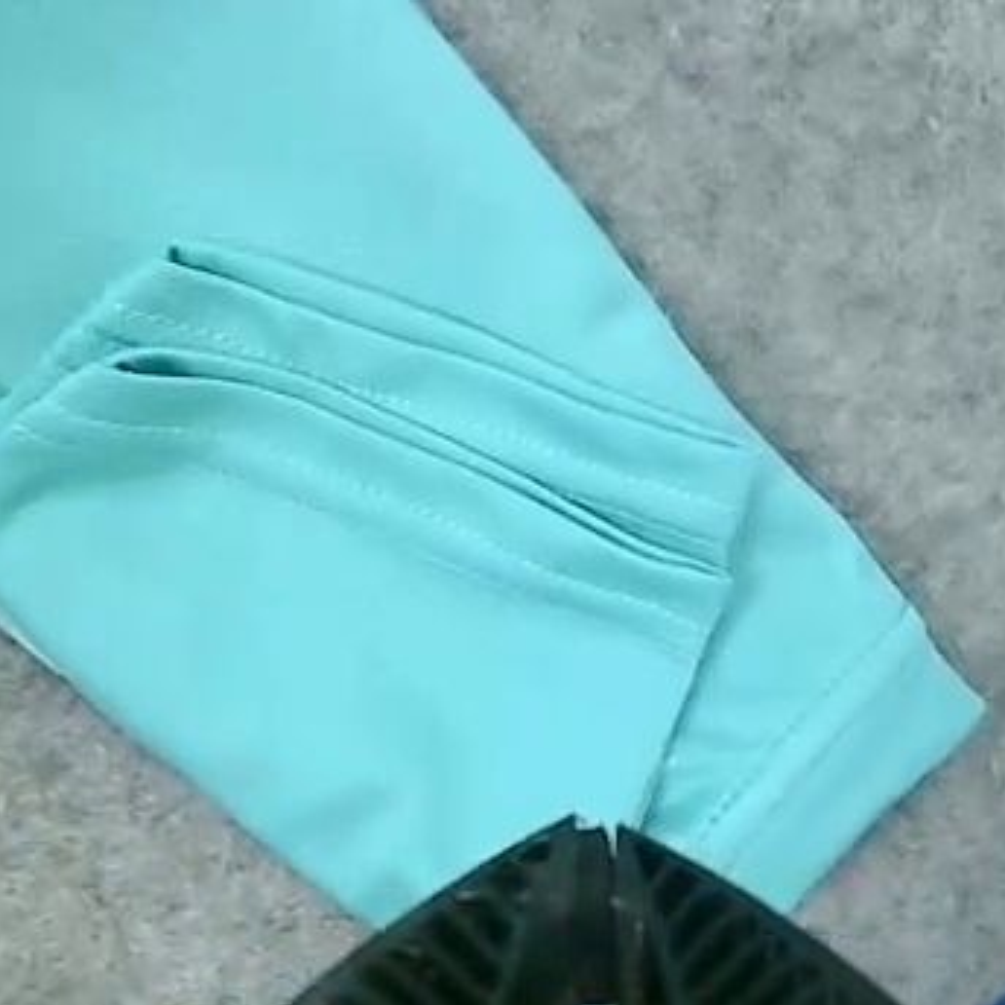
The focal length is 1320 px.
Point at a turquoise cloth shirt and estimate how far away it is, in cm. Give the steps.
Position in the image: (203, 322)
Edge pixels: (107, 715), (537, 153)
Size in pixels = sqrt((537 - 107)**2 + (715 - 153)**2) = 708 px
True size ~ 12.2 cm
Depth = focal length * true size / size in pixels = 1320 * 12.2 / 708 = 22.7 cm
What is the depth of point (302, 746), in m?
0.239
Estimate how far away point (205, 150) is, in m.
0.218
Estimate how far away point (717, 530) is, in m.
0.226
